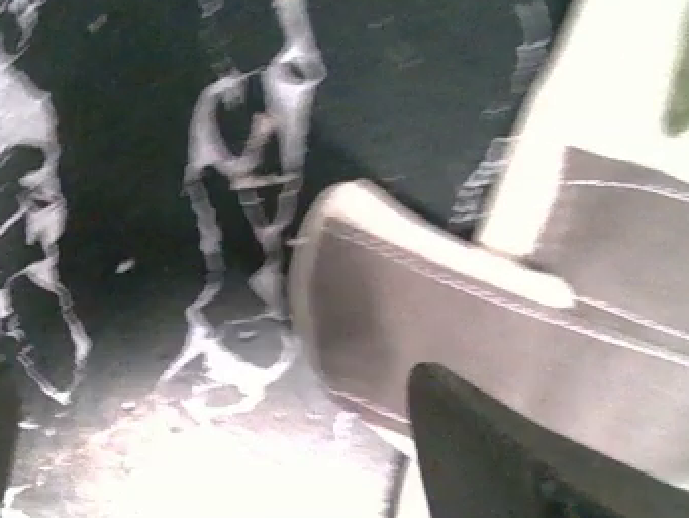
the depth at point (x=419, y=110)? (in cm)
about 18.7 cm
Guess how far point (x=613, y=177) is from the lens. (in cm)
about 19.7 cm
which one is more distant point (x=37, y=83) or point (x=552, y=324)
point (x=552, y=324)
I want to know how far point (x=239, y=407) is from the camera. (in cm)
about 18.7 cm
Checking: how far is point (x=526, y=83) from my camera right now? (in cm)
about 19.4 cm
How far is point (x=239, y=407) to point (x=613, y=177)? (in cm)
about 10.3 cm
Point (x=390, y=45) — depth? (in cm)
about 18.2 cm
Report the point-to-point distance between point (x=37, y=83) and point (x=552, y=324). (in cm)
about 12.9 cm
